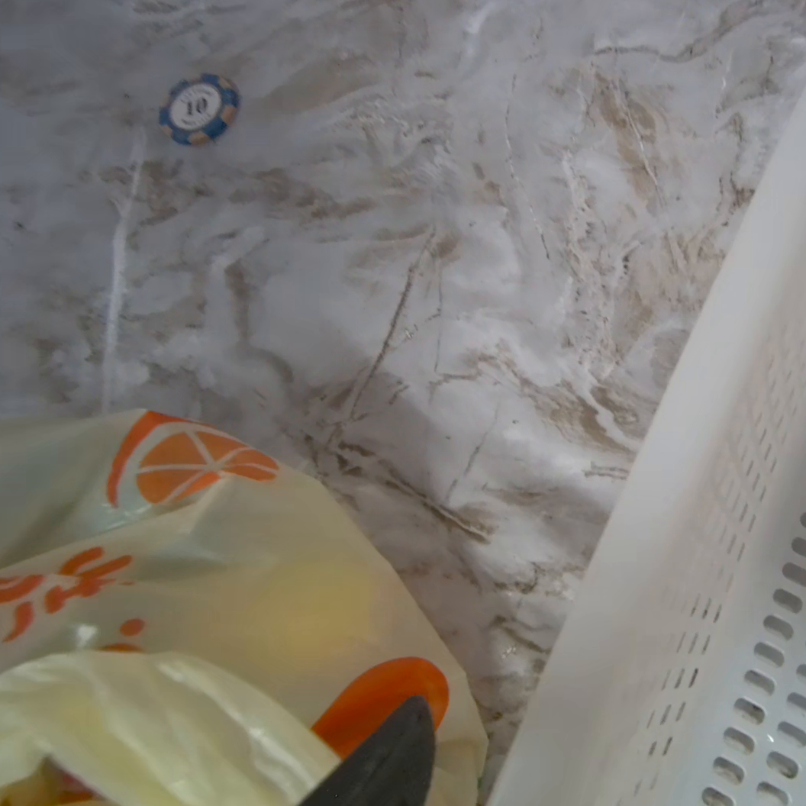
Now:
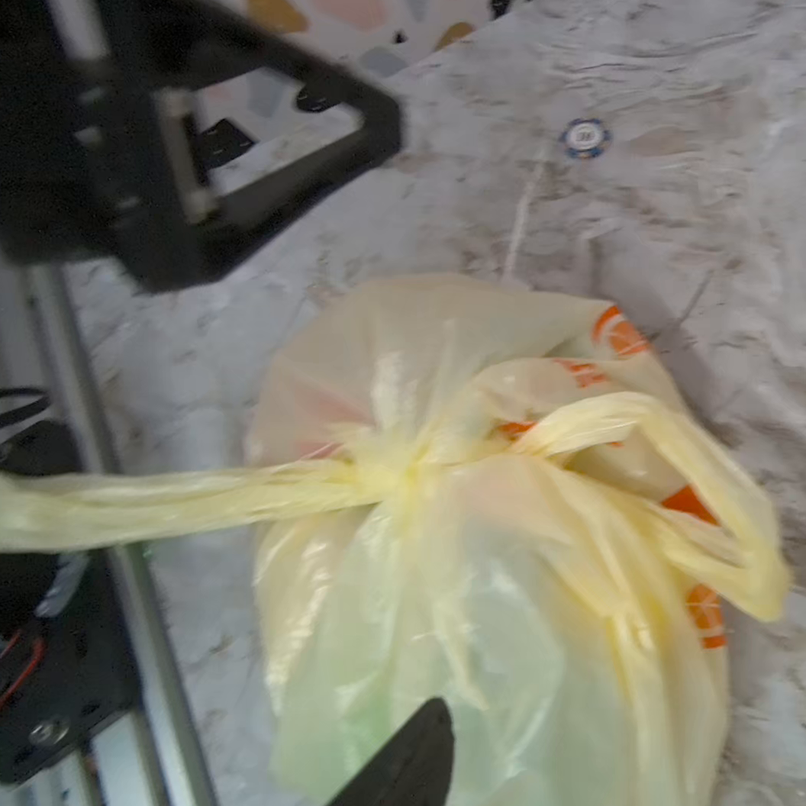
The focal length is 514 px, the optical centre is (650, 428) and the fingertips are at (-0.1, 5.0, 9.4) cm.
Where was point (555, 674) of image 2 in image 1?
out of view
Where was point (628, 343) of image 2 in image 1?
[189, 474]
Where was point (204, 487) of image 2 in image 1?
out of view
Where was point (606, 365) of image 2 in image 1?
[125, 537]
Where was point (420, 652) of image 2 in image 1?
out of view
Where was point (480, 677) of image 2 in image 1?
out of view
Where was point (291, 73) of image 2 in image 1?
out of view
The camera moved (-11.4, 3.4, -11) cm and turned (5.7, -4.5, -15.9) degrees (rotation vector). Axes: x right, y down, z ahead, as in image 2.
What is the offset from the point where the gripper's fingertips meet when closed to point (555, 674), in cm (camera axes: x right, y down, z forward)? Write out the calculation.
Same point in image 1: out of view, so can't triangulate
Estimated depth: about 17.6 cm
Right of the camera: about -3.3 cm
Down from the camera: about 7.9 cm
From the fingertips = (right, down, depth) - fingertips = (-3.3, 7.9, 17.6) - (-0.1, 5.0, 9.4) = (-3.2, 2.9, 8.2) cm
Between the fingers? no
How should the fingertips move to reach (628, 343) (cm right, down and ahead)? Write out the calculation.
Same point in image 1: (189, 474)
Lens distortion: small
Corrected for the turn = (189, 474) rotated by (-5.7, 4.5, 15.9) degrees = (254, 405)
Shift in x = 254 - 628 = -374 px
Pixels from centre = 254 - 650 = -396 px
Depth = (focal length * move right - pixels from centre * move ahead) / shift = (514 * (-11.4) - (-396) * (-11)) / (-374) = (-5859.6 - 4356) / (-374) = -10215.6 / (-374) = 27.3 cm
Right of the camera: about -1.2 cm
Down from the camera: about -4.2 cm
From the fingertips = (right, down, depth) - fingertips = (-1.2, -4.2, 27.3) - (-0.1, 5.0, 9.4) = (-1.1, -9.2, 17.9) cm
Between the fingers? no
